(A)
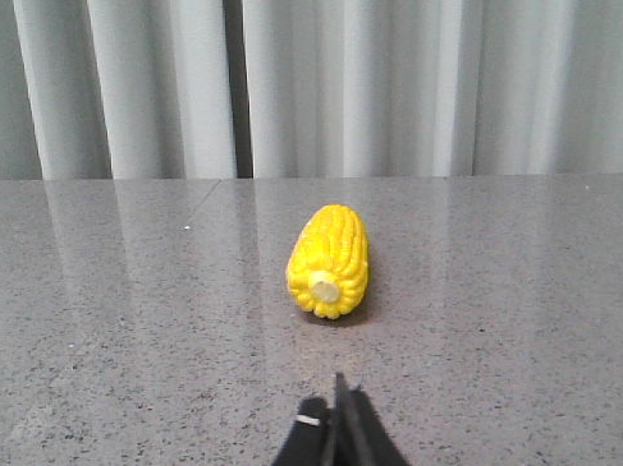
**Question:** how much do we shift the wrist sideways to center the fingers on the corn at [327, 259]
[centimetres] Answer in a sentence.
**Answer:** The left/right gap between the gripper fingers and the corn at [327, 259] measures 0.4 cm left.

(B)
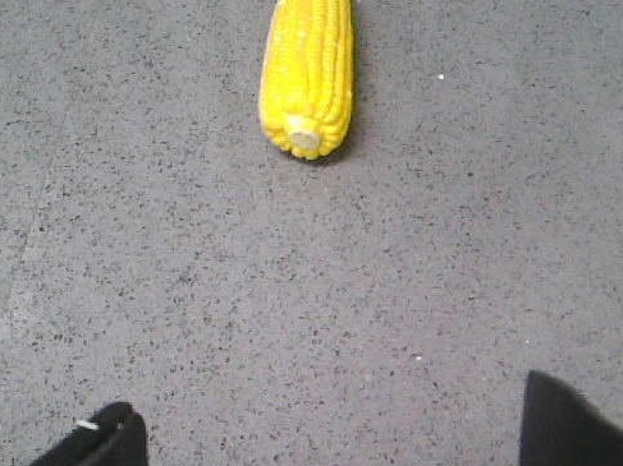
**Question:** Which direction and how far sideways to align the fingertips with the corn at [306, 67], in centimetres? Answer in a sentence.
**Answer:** Centering the tool tip on the corn at [306, 67] calls for a sideways translation of 1.5 cm left.

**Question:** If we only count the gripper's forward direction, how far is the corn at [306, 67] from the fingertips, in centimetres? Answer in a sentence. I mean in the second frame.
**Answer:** The approach-axis offset between the TCP and the corn at [306, 67] is 25.7 cm.

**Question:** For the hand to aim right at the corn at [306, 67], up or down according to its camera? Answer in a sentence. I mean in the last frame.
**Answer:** To face the corn at [306, 67] head-on, the arm should shift in its camera frame up.

